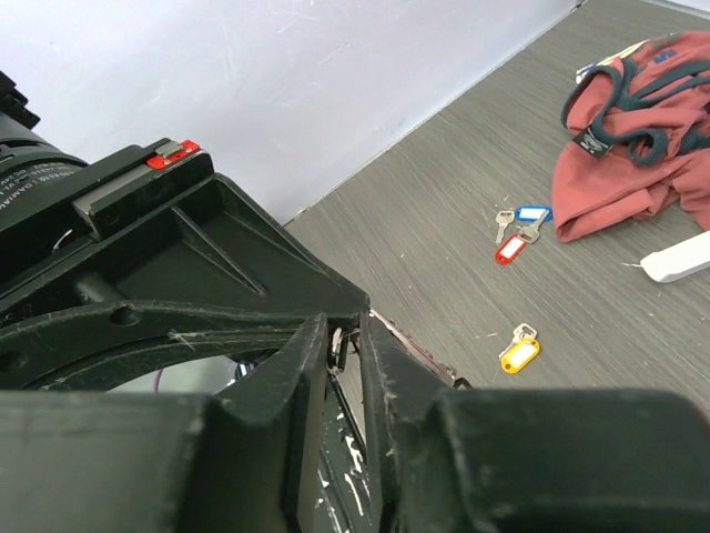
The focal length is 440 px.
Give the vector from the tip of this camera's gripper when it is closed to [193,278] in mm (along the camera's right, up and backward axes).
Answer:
(-53, 15, -5)

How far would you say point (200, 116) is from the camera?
0.69 metres

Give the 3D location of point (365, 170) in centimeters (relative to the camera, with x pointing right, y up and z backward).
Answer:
(3.0, 18.0, -78.0)

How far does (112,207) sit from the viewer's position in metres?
0.14

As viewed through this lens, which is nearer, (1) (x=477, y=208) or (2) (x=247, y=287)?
(2) (x=247, y=287)

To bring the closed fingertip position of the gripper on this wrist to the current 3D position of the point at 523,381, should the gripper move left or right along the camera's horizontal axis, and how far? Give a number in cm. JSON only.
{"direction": "right", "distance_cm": 19.4}

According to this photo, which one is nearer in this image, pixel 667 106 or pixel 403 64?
pixel 667 106

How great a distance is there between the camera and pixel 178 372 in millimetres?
741

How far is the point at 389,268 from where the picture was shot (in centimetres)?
64.3

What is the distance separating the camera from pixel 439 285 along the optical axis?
0.59 metres

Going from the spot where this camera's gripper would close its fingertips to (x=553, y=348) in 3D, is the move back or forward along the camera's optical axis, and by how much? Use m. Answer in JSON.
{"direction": "forward", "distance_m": 0.330}

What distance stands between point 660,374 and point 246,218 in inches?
17.41

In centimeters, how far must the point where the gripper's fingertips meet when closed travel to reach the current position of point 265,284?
3.1

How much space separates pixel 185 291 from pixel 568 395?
0.14 meters

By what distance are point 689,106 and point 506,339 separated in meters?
0.32

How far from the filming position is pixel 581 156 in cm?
55.6

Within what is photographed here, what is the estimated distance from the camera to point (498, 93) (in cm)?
71.9

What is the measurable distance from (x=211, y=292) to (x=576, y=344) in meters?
0.44

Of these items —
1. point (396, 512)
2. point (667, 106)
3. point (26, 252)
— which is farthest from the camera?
point (667, 106)

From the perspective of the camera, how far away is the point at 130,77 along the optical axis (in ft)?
2.02

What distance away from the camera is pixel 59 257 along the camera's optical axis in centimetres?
14.0

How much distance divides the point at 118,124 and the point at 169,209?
60.5 cm

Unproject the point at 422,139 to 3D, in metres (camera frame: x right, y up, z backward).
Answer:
(0.126, 0.227, -0.750)

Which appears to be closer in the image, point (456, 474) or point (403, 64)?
point (456, 474)

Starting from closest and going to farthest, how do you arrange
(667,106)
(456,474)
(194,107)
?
1. (456,474)
2. (667,106)
3. (194,107)

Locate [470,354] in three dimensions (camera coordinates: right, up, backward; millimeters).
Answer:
(146, -99, -520)

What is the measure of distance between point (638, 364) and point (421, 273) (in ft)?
0.91
